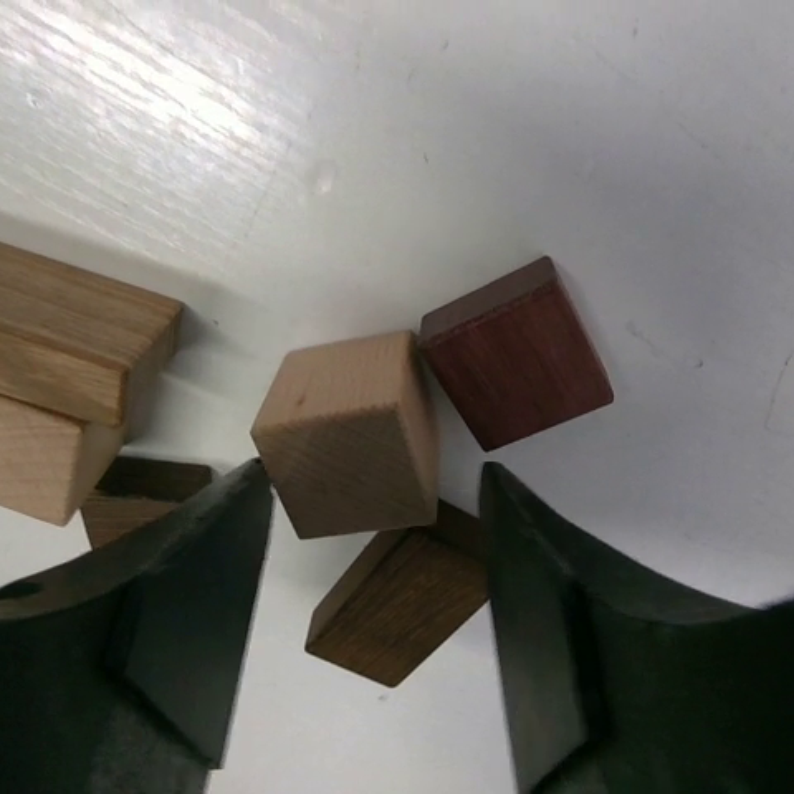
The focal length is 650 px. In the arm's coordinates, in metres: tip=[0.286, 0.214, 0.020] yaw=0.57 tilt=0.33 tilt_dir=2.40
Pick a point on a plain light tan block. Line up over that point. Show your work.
Plain light tan block: at (25, 459)
Where the gripper would land: (373, 474)
Offset right in the image ≈ -0.066 m
Offset up in the image ≈ 0.015 m
Image right, in the arm's axes = (cos(yaw), sin(yaw)) = (cos(0.57), sin(0.57)) = (0.842, 0.540)
Image up, in the arm's axes = (-sin(yaw), cos(yaw)) = (-0.540, 0.842)
Move = offset right × image right + offset up × image up = -0.066 × (0.842, 0.540) + 0.015 × (-0.540, 0.842) = (-0.064, -0.023) m
New position = tip + move = (0.286, 0.214) + (-0.064, -0.023) = (0.222, 0.191) m
Distance to move = √((-0.064)² + (-0.023)²) = 0.068 m
Lined up before the move (within 0.02 m)? 0.068 ≥ 0.02, so no
